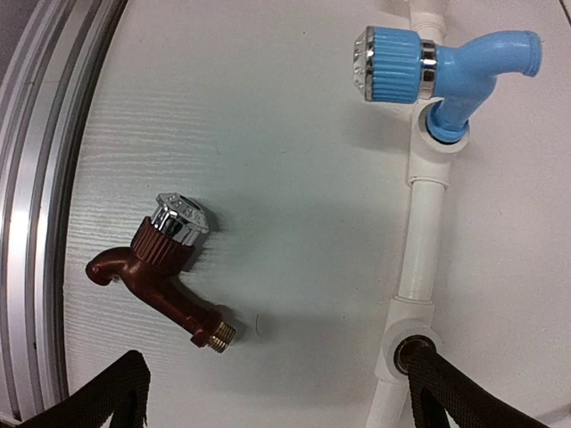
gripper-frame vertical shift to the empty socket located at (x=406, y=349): down: 5.9 cm
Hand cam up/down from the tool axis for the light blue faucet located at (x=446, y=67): up
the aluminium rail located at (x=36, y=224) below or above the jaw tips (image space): above
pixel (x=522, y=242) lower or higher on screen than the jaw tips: higher
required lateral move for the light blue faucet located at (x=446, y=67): right
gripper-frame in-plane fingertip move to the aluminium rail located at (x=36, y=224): left: 18.2 cm, up: 0.2 cm
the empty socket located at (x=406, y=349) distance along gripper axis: 5.0 cm
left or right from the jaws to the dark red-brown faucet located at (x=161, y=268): left
